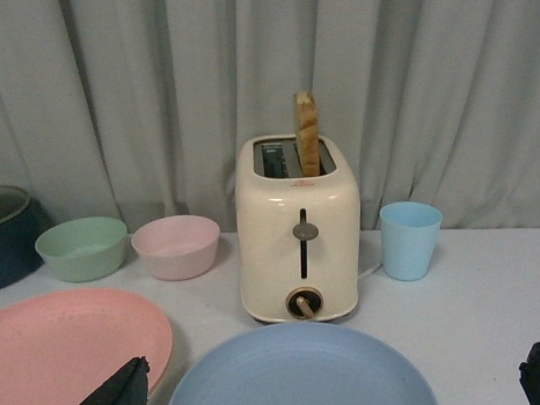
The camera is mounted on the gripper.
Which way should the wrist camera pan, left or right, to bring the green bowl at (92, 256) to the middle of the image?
left
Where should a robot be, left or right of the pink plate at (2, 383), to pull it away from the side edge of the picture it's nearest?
right
